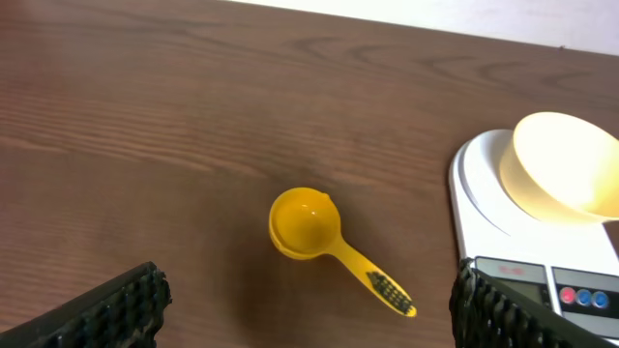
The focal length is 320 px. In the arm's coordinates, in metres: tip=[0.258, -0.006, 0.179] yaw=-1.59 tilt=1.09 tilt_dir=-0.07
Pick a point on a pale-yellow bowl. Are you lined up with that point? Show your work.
Pale-yellow bowl: at (559, 159)
Spot straight below the gripper: below the image
Offset right in the image ≈ 0.271 m
Offset up in the image ≈ 0.173 m
Image right, in the arm's axes = (cos(yaw), sin(yaw)) = (cos(-1.59), sin(-1.59)) = (-0.019, -1.000)
Image up, in the arm's axes = (-sin(yaw), cos(yaw)) = (1.000, -0.019)
Move = offset right × image right + offset up × image up = 0.271 × (-0.019, -1.000) + 0.173 × (1.000, -0.019) = (0.168, -0.274) m
New position = tip + move = (0.258, -0.006) + (0.168, -0.274) = (0.426, -0.280) m
Distance to move = √(0.168² + (-0.274)²) = 0.321 m
Lined up (within 0.02 m)? 0.321 ≥ 0.02, so no
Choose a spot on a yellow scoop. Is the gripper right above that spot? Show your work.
Yellow scoop: at (304, 217)
Spot straight below the gripper: below the image
Offset right in the image ≈ 0.010 m
Offset up in the image ≈ 0.114 m
Image right, in the arm's axes = (cos(yaw), sin(yaw)) = (cos(-1.59), sin(-1.59)) = (-0.019, -1.000)
Image up, in the arm's axes = (-sin(yaw), cos(yaw)) = (1.000, -0.019)
Move = offset right × image right + offset up × image up = 0.010 × (-0.019, -1.000) + 0.114 × (1.000, -0.019) = (0.114, -0.012) m
New position = tip + move = (0.258, -0.006) + (0.114, -0.012) = (0.372, -0.018) m
Distance to move = √(0.114² + (-0.012)²) = 0.115 m
Lined up (within 0.02 m)? 0.115 ≥ 0.02, so no
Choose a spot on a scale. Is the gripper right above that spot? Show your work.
Scale: at (553, 260)
Spot straight below the gripper: below the image
Offset right in the image ≈ 0.242 m
Offset up in the image ≈ 0.077 m
Image right, in the arm's axes = (cos(yaw), sin(yaw)) = (cos(-1.59), sin(-1.59)) = (-0.019, -1.000)
Image up, in the arm's axes = (-sin(yaw), cos(yaw)) = (1.000, -0.019)
Move = offset right × image right + offset up × image up = 0.242 × (-0.019, -1.000) + 0.077 × (1.000, -0.019) = (0.072, -0.243) m
New position = tip + move = (0.258, -0.006) + (0.072, -0.243) = (0.330, -0.249) m
Distance to move = √(0.072² + (-0.243)²) = 0.253 m
Lined up (within 0.02 m)? 0.253 ≥ 0.02, so no
